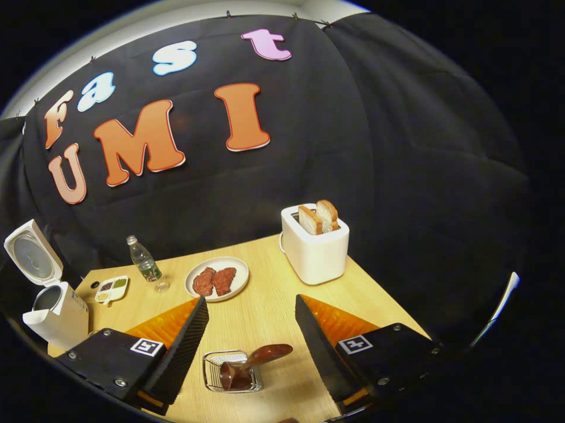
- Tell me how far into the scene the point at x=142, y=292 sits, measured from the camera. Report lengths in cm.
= 43.6
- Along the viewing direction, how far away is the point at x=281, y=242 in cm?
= 65.5
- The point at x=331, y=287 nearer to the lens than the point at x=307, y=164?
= Yes.
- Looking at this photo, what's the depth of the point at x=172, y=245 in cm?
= 68.4
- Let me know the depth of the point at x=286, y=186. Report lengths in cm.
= 71.1
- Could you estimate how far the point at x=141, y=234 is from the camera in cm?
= 62.7
